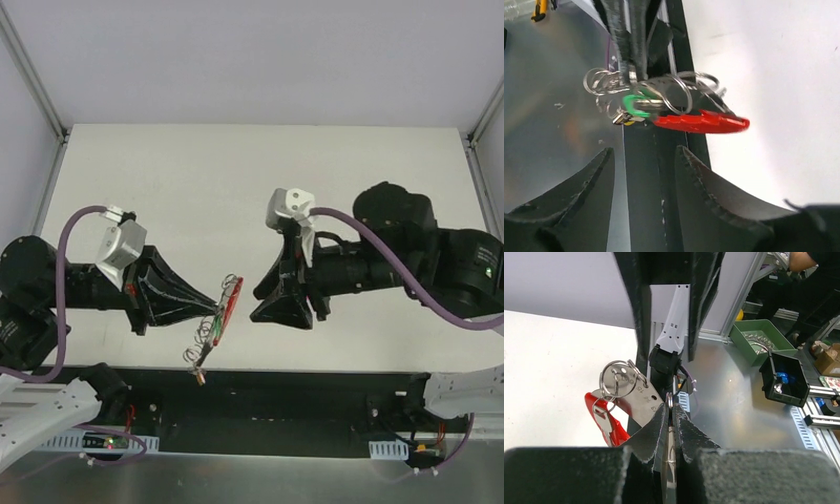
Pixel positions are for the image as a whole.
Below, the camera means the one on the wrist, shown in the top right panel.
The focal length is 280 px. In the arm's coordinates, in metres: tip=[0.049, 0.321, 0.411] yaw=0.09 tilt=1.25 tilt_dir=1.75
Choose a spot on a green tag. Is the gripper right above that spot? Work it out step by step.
Green tag: pixel (634, 104)
Going straight down, the gripper lands at: (701, 201)
Gap right in the image ≈ -0.014 m
Gap up in the image ≈ 0.038 m
Image right, in the arm's axes = (cos(yaw), sin(yaw)) = (cos(0.09), sin(0.09)) = (0.996, 0.090)
Image up, in the arm's axes = (-sin(yaw), cos(yaw)) = (-0.090, 0.996)
Move = gap right · image right + gap up · image up = -0.014 · (0.996, 0.090) + 0.038 · (-0.090, 0.996) = (-0.017, 0.037) m
Goal = tip + move = (0.049, 0.321) + (-0.017, 0.037) = (0.032, 0.358) m
Length of the move = √((-0.017)² + 0.037²) = 0.041 m
Lined up (within 0.02 m)? 0.041 ≥ 0.02, so no
